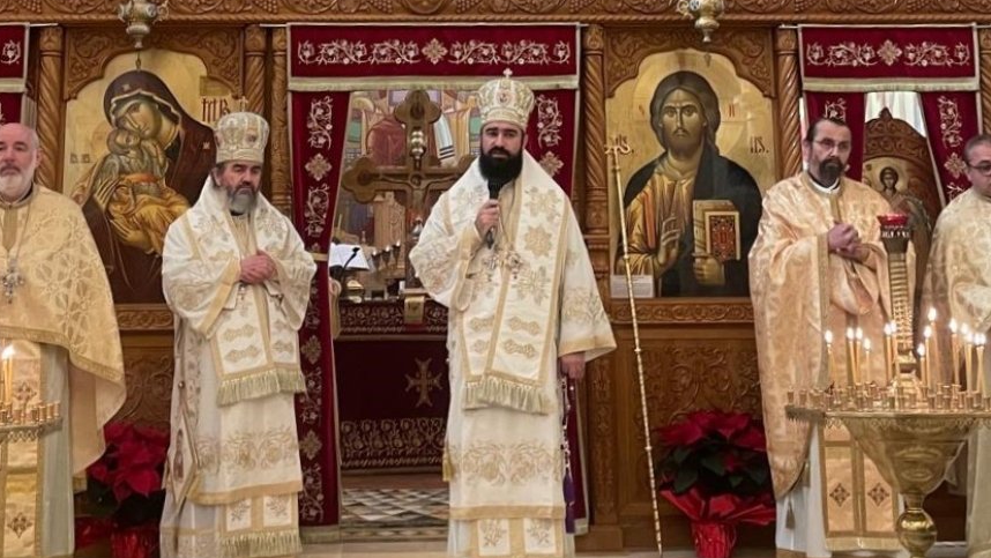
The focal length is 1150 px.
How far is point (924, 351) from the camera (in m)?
4.367
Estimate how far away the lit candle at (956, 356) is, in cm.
421.5
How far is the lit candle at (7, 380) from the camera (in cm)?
417.4
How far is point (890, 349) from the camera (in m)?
4.227
